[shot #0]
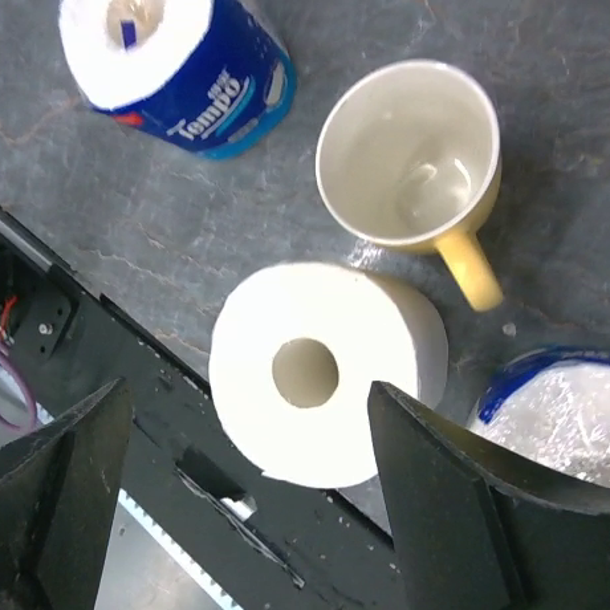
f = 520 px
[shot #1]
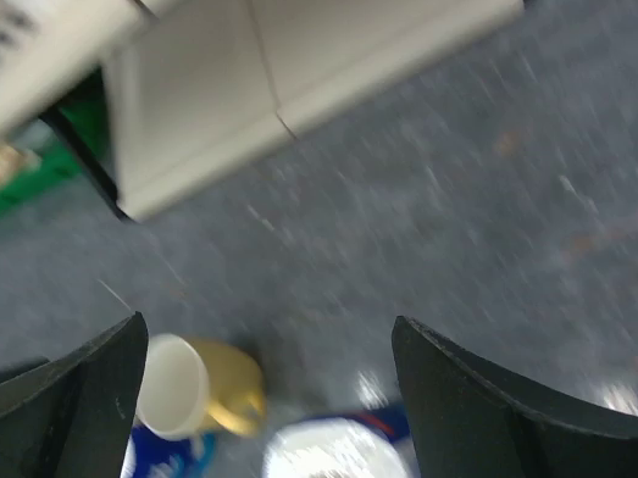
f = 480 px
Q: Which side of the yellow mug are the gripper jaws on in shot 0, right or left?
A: left
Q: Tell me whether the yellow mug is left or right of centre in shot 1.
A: left
